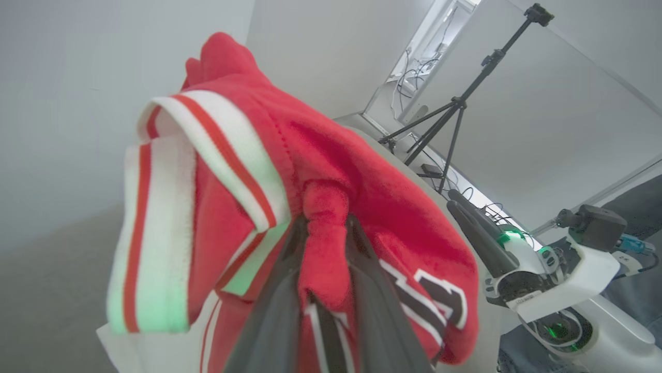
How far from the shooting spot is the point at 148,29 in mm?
316

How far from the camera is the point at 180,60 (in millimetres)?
373

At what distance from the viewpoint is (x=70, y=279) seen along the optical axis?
209 mm

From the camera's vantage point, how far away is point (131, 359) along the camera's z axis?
0.190 m

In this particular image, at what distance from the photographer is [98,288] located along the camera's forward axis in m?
0.213

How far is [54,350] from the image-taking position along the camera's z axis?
6.85 inches

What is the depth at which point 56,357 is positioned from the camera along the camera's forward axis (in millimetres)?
172

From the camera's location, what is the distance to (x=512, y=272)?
269 millimetres
